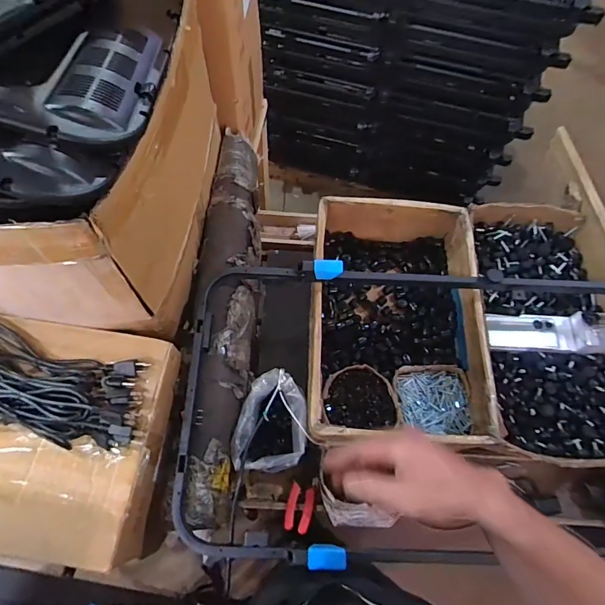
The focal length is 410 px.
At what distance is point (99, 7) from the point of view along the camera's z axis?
0.566 meters

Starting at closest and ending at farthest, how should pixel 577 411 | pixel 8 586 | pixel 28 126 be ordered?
1. pixel 28 126
2. pixel 8 586
3. pixel 577 411

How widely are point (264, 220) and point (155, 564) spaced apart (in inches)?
45.39

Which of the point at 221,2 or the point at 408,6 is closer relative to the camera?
the point at 221,2

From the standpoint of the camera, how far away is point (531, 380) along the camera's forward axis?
0.905m

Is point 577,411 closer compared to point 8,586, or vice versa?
point 8,586

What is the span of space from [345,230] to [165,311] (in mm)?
515

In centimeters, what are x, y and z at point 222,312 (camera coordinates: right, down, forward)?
(-15.2, 1.9, 78.1)

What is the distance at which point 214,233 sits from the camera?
864 mm

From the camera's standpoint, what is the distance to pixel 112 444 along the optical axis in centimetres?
61.4

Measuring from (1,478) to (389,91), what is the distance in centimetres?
152.1

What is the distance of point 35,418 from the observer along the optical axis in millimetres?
619

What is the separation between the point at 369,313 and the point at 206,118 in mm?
566

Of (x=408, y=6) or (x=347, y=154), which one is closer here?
(x=408, y=6)

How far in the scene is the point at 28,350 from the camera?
679 millimetres

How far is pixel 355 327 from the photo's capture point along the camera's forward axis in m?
0.973

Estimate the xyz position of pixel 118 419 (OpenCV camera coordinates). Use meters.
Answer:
(-0.277, 0.176, 0.613)

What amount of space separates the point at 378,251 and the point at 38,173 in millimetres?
780

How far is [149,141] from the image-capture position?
1.778 feet

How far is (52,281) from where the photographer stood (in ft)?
1.865

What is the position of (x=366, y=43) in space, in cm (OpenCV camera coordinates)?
(21.2, -86.6, 137.2)

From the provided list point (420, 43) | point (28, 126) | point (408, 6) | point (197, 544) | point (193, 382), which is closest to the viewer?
point (28, 126)

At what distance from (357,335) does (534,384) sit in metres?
0.394
